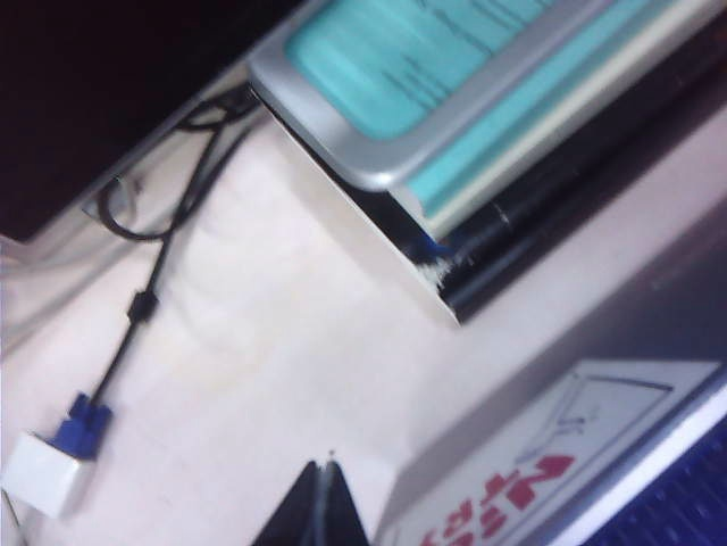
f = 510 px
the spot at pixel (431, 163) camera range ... 259 mm.
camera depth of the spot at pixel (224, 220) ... 397 mm.
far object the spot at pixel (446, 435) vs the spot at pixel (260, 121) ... The spot at pixel (260, 121).
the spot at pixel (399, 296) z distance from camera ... 344 mm.
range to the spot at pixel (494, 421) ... 297 mm.
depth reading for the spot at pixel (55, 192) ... 190 mm.
